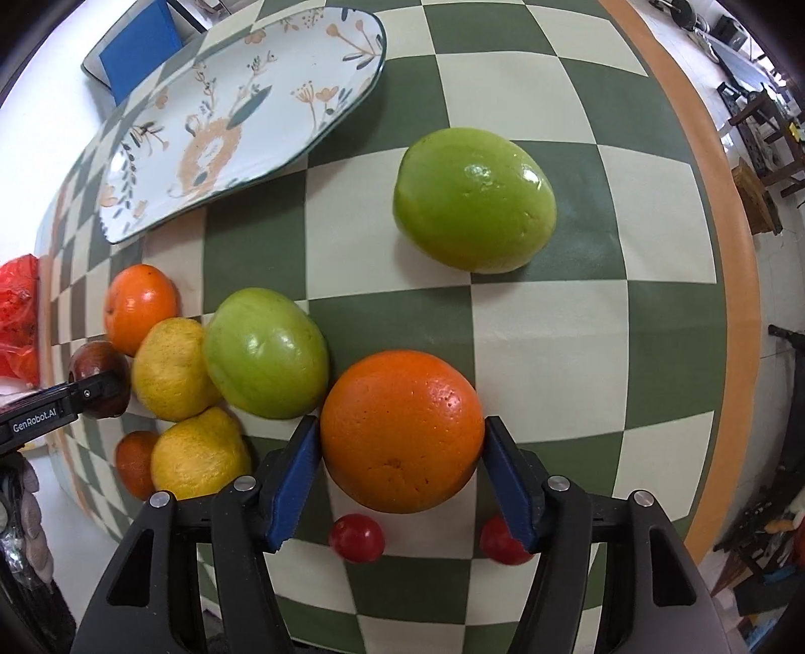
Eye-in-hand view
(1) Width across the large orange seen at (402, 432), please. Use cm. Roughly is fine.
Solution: 6 centimetres
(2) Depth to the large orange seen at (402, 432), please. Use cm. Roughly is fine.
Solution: 9 centimetres
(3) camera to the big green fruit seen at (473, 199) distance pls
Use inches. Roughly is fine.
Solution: 3 inches
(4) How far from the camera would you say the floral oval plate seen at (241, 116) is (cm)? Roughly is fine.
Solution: 15 centimetres
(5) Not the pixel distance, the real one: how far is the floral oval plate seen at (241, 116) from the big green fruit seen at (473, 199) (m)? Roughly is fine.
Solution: 0.18 metres
